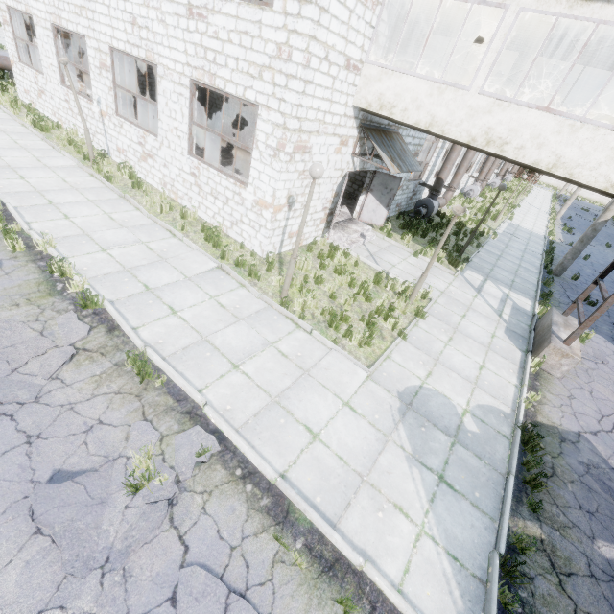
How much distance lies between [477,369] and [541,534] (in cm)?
371

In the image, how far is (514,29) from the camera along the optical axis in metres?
8.95

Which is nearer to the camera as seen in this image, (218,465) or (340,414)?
(218,465)

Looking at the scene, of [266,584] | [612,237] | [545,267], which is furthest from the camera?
[612,237]

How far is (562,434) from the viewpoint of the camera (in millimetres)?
6906

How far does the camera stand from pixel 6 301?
5.85m

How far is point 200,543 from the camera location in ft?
12.3

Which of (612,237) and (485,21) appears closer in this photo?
(485,21)

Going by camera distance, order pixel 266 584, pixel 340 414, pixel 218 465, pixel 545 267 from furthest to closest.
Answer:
1. pixel 545 267
2. pixel 340 414
3. pixel 218 465
4. pixel 266 584

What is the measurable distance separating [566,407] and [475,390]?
2592mm

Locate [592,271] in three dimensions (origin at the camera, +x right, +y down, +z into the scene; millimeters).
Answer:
(17679, -2228, 19016)

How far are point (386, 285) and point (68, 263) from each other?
342 inches

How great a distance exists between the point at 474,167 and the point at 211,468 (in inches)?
1277

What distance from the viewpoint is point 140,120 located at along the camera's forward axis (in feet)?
58.3

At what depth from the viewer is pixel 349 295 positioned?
30.3ft

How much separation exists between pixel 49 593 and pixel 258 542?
216 centimetres

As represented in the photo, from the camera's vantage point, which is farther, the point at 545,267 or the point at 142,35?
the point at 545,267

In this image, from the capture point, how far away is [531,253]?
18.5 meters

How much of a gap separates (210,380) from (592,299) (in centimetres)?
1800

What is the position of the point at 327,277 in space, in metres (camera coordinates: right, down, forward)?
(0.66, -0.93, 9.77)

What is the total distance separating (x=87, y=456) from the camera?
418 centimetres

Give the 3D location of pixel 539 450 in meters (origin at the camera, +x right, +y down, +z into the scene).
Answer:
(4.56, 2.81, 6.01)

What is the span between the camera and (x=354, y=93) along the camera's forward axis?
8.83m
